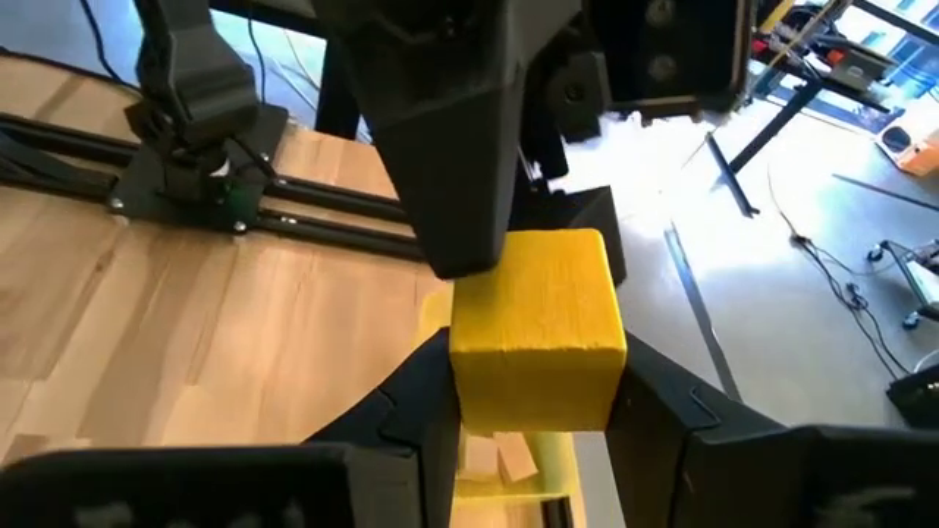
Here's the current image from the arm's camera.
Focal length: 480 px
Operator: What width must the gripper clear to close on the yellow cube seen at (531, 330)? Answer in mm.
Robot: About 31 mm
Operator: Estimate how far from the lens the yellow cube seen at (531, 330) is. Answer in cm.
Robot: About 9 cm
